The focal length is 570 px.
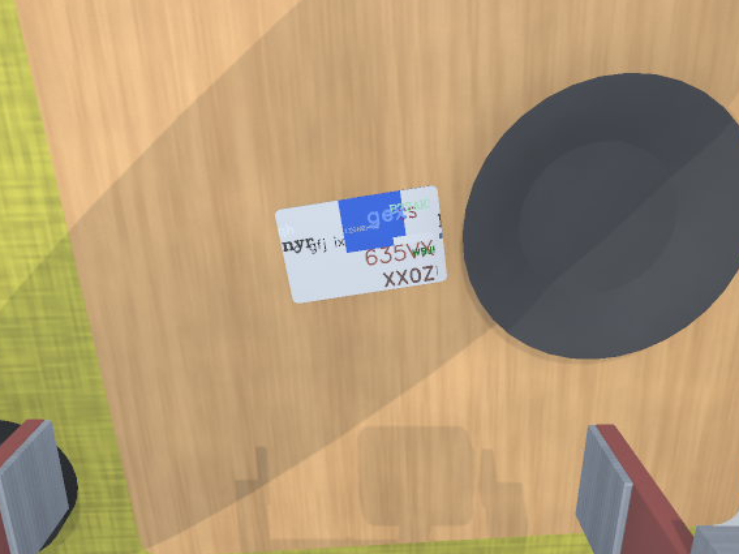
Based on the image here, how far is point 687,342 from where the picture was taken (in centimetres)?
33.4

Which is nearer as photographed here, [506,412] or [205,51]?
[205,51]

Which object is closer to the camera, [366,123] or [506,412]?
[366,123]

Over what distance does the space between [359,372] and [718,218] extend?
0.21m

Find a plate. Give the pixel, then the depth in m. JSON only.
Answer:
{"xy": [610, 215], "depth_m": 0.301}

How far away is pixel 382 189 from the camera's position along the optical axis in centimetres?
29.5

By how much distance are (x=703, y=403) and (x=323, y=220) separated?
255 millimetres

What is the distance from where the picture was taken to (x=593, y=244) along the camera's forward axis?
306mm

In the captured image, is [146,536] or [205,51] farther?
[146,536]

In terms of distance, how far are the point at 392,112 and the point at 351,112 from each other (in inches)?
0.82

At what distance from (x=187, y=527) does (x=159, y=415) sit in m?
0.09

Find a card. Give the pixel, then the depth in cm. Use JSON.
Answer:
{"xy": [362, 244], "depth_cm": 30.4}

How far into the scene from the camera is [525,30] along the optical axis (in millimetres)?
270

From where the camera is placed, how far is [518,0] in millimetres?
265

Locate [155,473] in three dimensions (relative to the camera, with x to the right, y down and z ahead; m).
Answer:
(-0.133, 0.122, 0.352)

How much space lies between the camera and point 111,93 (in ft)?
0.89

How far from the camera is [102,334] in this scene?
31.7 centimetres

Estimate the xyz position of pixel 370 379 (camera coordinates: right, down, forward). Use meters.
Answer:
(0.001, 0.060, 0.335)

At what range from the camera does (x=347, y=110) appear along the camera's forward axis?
28.0 cm
